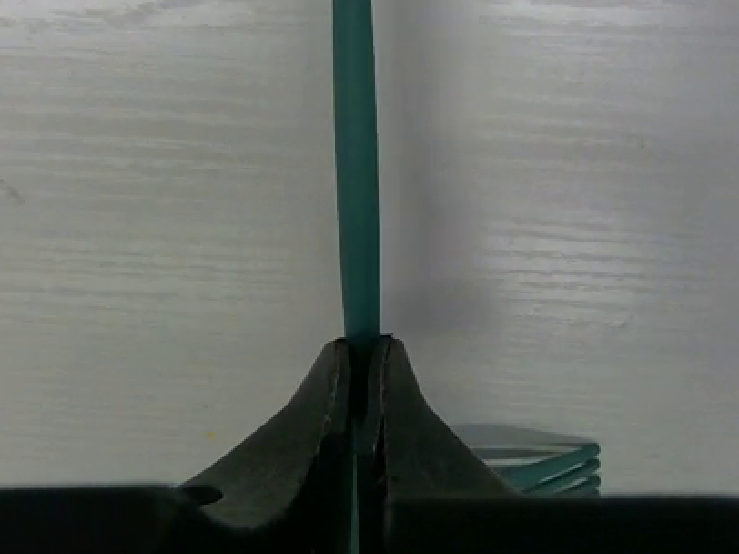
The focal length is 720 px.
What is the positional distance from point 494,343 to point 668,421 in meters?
0.050

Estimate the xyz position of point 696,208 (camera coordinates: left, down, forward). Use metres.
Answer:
(-0.074, -0.015, 0.160)

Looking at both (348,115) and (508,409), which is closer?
(348,115)

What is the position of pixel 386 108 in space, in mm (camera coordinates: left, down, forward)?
(-4, -36, 154)

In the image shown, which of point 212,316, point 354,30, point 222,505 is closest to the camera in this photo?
point 222,505

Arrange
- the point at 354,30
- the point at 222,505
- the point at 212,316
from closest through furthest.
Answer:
the point at 222,505 → the point at 354,30 → the point at 212,316

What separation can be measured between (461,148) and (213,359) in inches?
3.10

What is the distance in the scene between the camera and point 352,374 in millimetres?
122

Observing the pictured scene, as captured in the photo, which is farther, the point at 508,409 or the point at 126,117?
the point at 508,409

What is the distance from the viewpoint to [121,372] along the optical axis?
0.592 ft

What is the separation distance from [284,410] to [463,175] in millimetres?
76

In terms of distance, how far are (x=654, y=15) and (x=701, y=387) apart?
3.55 inches

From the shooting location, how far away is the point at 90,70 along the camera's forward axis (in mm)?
154

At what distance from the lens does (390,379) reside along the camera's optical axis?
116 millimetres

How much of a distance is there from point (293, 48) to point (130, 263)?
0.206 feet

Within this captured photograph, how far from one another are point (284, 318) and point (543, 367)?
0.210 feet

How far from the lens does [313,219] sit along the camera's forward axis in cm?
16.4

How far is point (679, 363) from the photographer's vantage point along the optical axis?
0.571 ft

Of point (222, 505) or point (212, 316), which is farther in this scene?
point (212, 316)

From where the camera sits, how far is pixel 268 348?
176mm

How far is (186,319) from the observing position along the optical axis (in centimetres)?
17.4

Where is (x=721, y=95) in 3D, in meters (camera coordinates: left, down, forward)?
(-0.076, -0.039, 0.150)

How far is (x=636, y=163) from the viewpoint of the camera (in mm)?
156
